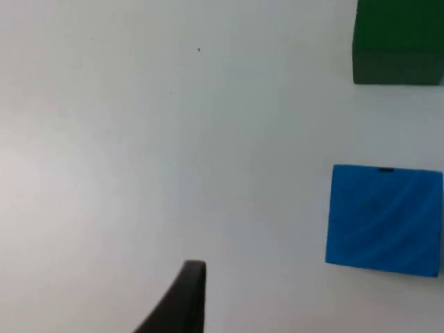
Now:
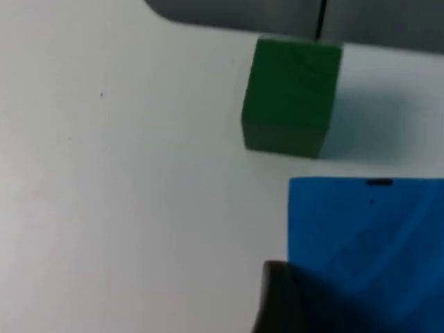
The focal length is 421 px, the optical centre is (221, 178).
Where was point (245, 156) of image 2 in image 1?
[355, 93]
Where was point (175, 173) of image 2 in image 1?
[280, 120]
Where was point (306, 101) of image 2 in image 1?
[425, 20]
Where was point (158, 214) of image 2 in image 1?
[267, 162]
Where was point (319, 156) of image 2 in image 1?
[441, 82]
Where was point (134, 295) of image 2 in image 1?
[251, 240]
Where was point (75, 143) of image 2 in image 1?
[179, 101]
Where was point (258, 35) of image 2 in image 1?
out of view
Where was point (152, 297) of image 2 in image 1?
[270, 242]
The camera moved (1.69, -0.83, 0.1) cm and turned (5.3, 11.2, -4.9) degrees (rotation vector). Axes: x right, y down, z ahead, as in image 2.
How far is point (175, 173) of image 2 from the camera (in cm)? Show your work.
Same point in image 1: (280, 120)
Lens distortion: small
Corrected for the turn = (280, 120) rotated by (-5.3, -11.2, 4.9) degrees = (200, 161)
Shift in x = 200 - 175 = 25 px
Pixels from centre = 200 - 221 = -21 px
Depth = (focal length * move right - pixels from centre * move ahead) / shift = (421 * 1.69 - (-21) * 0.1) / 25 = (711.49 - (-2.1)) / 25 = 713.59 / 25 = 28.5 cm
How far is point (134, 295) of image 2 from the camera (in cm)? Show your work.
Same point in image 1: (251, 240)
Lens distortion: small
Corrected for the turn = (251, 240) rotated by (-5.3, -11.2, 4.9) degrees = (161, 280)
Shift in x = 161 - 134 = 27 px
Pixels from centre = 161 - 221 = -60 px
Depth = (focal length * move right - pixels from centre * move ahead) / shift = (421 * 1.69 - (-60) * 0.1) / 27 = (711.49 - (-6)) / 27 = 717.49 / 27 = 26.6 cm
